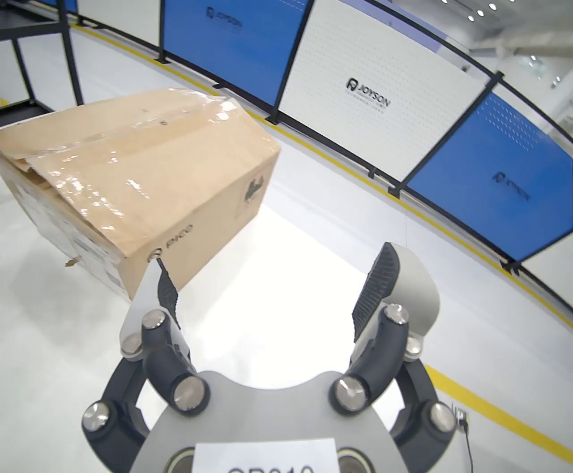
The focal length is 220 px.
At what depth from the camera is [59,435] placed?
0.207 m

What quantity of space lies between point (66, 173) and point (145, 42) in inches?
126.24

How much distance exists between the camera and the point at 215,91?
7.286 ft

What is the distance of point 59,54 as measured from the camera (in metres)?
1.807

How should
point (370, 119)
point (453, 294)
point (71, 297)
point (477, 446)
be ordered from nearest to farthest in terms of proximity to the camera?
point (71, 297) → point (477, 446) → point (453, 294) → point (370, 119)

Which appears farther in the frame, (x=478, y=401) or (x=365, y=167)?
(x=365, y=167)

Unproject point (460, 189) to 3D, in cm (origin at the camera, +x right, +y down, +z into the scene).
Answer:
(171.5, -43.9, 194.5)

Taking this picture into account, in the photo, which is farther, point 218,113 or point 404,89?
point 404,89

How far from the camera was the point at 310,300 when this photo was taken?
0.400 metres

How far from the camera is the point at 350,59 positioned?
1.717 m

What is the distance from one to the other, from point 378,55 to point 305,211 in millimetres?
1427

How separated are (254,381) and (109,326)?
205 millimetres

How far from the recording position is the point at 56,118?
22.8cm

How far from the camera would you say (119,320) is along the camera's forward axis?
28.7 centimetres

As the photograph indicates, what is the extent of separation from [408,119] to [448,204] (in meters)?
0.932

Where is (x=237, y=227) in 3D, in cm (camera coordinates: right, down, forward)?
(-7.9, -1.4, 41.2)

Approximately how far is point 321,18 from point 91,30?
2804mm

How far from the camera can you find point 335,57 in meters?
1.740

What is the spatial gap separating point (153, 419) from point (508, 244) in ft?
9.809

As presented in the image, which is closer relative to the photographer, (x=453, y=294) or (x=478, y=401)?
(x=478, y=401)

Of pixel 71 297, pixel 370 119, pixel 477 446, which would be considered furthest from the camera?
pixel 370 119

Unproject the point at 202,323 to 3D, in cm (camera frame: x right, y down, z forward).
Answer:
(-11.2, 12.8, 31.9)

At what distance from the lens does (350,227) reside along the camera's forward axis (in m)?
1.593
